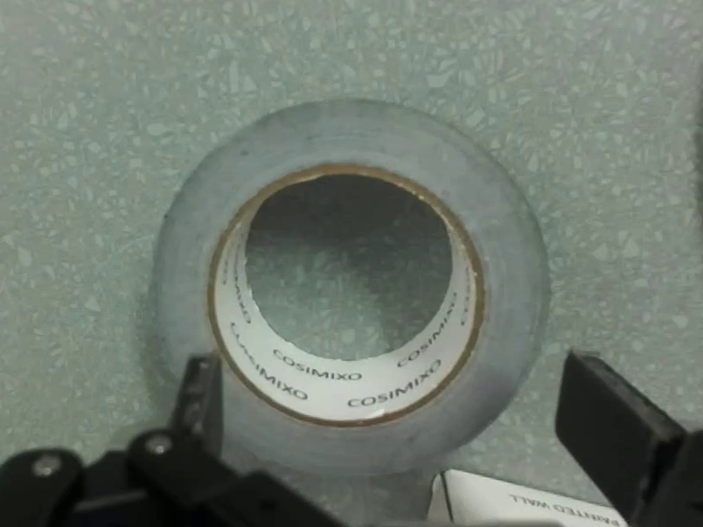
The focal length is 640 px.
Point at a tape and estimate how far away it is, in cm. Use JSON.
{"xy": [341, 417], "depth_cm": 20.1}
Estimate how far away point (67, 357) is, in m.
0.270
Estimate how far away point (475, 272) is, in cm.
18.3
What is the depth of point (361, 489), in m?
0.267
